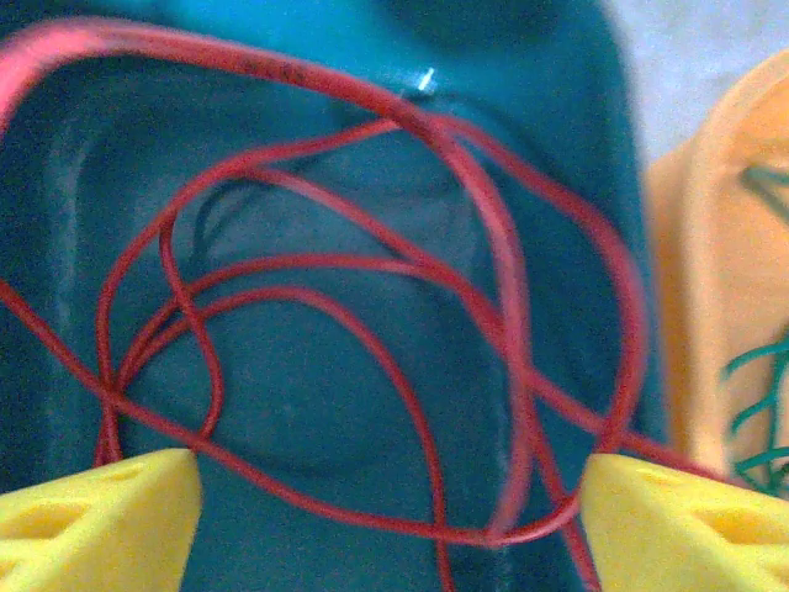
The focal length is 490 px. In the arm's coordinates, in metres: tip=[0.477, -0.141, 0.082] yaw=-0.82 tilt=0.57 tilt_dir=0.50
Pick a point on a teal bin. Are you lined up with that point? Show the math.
Teal bin: pixel (308, 394)
Where the gripper would land: (359, 425)
Gap right in the image ≈ -0.016 m
Gap up in the image ≈ 0.009 m
Image right, in the arm's axes = (cos(yaw), sin(yaw)) = (cos(-0.82), sin(-0.82)) = (0.682, -0.731)
Image up, in the arm's axes = (-sin(yaw), cos(yaw)) = (0.731, 0.682)
Move = gap right × image right + gap up × image up = -0.016 × (0.682, -0.731) + 0.009 × (0.731, 0.682) = (-0.004, 0.018) m
Goal = tip + move = (0.477, -0.141) + (-0.004, 0.018) = (0.473, -0.123) m
Length of the move = √((-0.004)² + 0.018²) = 0.018 m
Lined up (within 0.02 m)? 0.018 < 0.02, so yes
